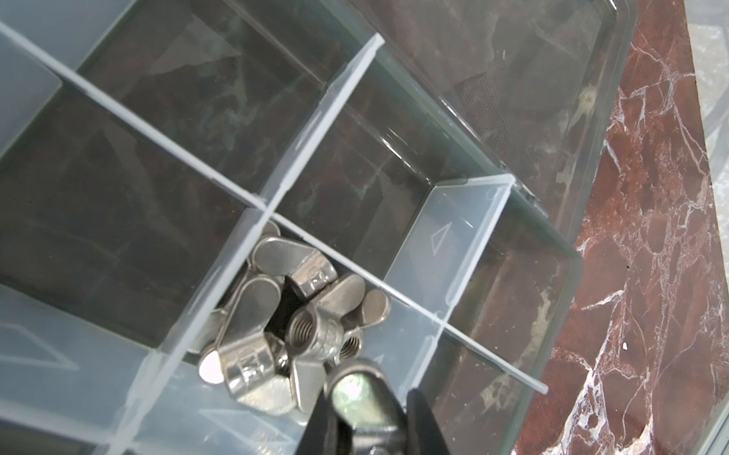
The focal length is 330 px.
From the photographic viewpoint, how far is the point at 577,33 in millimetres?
227

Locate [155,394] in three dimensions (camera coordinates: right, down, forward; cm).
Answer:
(-5.2, 3.9, 8.5)

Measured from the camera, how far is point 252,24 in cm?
13.9

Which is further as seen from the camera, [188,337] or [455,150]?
[455,150]

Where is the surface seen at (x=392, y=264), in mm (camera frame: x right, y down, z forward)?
(15, 18, 172)

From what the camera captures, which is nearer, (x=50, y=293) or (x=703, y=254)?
(x=50, y=293)

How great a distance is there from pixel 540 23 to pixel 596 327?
21.9 cm

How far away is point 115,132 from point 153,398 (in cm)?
9.1

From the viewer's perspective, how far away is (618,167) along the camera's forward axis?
0.844ft

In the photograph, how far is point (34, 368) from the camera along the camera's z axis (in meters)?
0.087

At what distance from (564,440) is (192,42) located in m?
0.333

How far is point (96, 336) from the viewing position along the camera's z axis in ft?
0.384

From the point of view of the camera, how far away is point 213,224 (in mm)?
139

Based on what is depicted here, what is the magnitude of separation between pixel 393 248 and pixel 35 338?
0.134 m

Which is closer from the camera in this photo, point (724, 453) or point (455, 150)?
point (455, 150)

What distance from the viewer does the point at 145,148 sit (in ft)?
0.421

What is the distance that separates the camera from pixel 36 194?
11.7 cm
